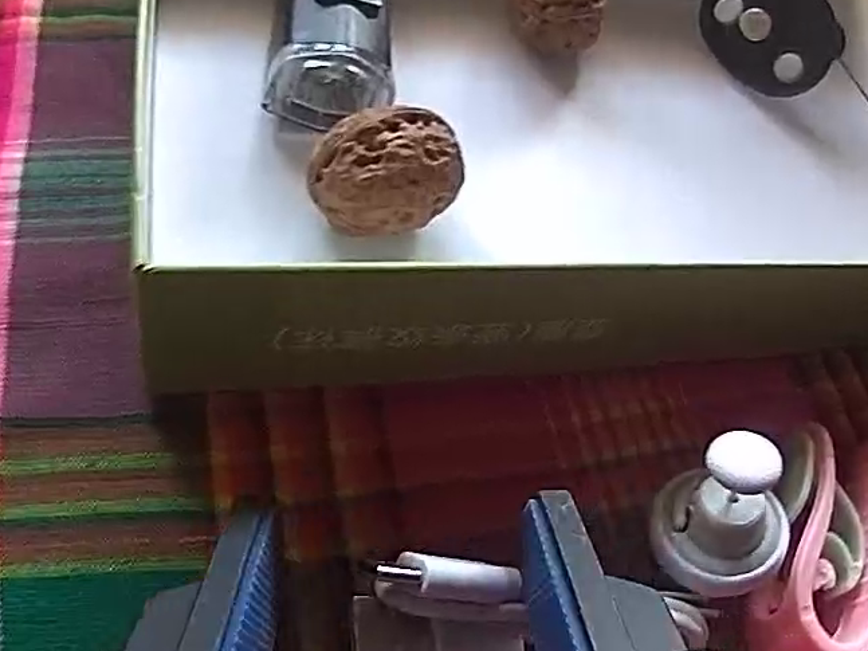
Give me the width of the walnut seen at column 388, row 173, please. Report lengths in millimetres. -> 29 millimetres
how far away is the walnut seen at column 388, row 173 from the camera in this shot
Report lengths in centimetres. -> 14.8 centimetres
